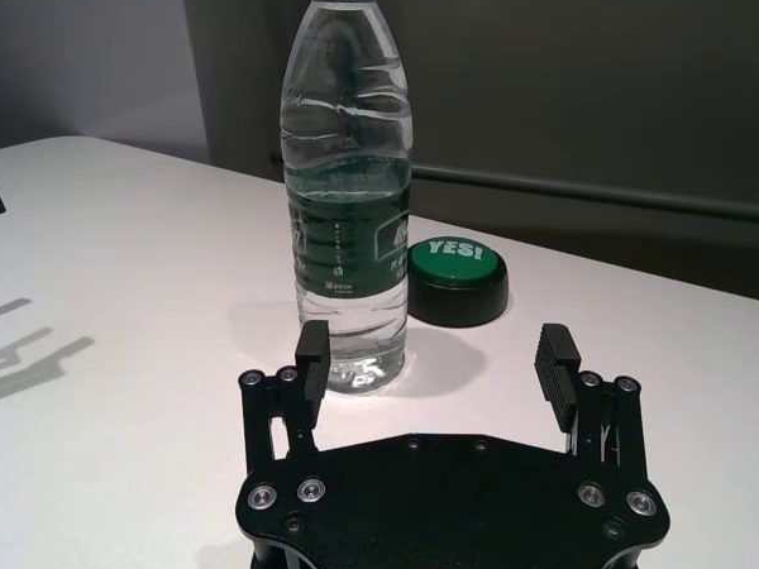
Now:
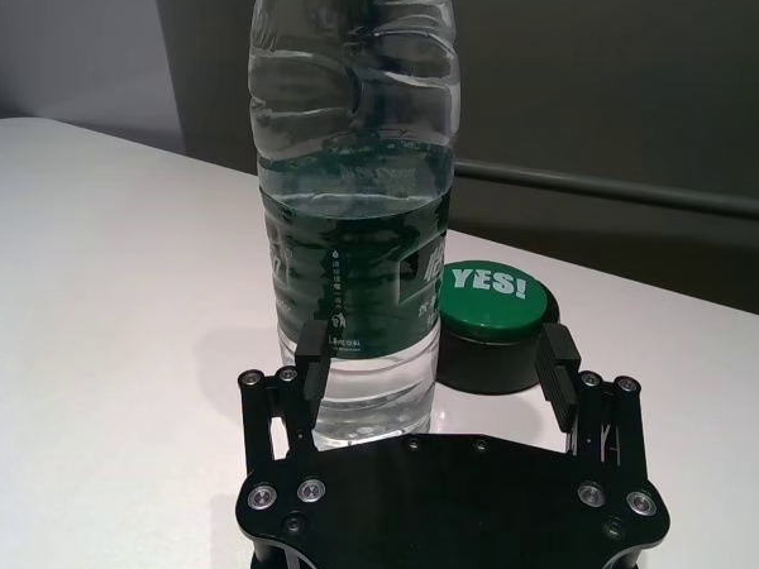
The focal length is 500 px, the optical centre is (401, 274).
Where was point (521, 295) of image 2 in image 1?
[478, 257]
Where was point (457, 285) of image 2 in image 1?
[432, 251]
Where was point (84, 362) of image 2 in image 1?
[160, 311]
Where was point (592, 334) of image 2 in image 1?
[536, 290]
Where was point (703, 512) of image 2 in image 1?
hidden
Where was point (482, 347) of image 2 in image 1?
[449, 292]
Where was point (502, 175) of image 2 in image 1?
[482, 179]
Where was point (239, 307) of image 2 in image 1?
[269, 275]
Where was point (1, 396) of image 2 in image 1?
[107, 331]
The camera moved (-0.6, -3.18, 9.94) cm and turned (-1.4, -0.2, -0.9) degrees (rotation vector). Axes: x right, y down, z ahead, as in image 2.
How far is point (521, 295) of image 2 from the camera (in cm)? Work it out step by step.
Match in image 1: (478, 257)
Lens distortion: small
Without the rotation = (478, 257) rotated by (1.4, 0.2, 0.9) degrees = (480, 246)
Shift in y = 246 - 295 = -49 px
Pixels from centre = 246 - 274 = -28 px
Depth = (focal length * move down - pixels from centre * move ahead) / shift = (500 * (-3.18) - (-28) * 9.94) / (-49) = (-1590 - (-278.32)) / (-49) = -1311.68 / (-49) = 26.8 cm
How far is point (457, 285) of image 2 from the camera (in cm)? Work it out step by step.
Match in image 1: (432, 251)
Lens distortion: small
Without the rotation = (432, 251) rotated by (1.4, 0.2, 0.9) degrees = (434, 239)
Shift in y = 239 - 285 = -46 px
Pixels from centre = 239 - 274 = -35 px
Depth = (focal length * move down - pixels from centre * move ahead) / shift = (500 * (-3.18) - (-35) * 9.94) / (-46) = (-1590 - (-347.9)) / (-46) = -1242.1 / (-46) = 27.0 cm
